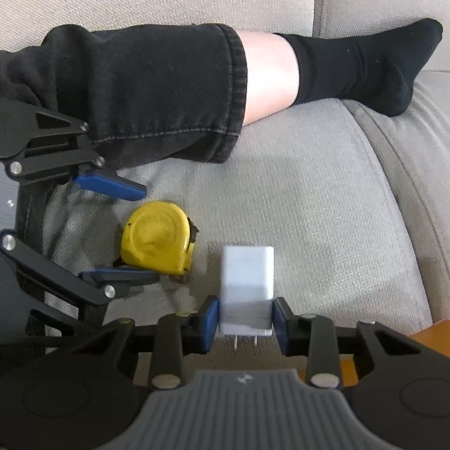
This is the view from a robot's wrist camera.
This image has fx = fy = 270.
Prompt: I'm curious how long the white plug-in charger is. (in centimetres) A rough figure will do. Write numbers in words.
Response: five centimetres

Prompt: Is the breadth of the white plug-in charger smaller than 5 centimetres?
Response: yes

Prompt: The tape measure or the white plug-in charger, farther from camera?
Response: the tape measure

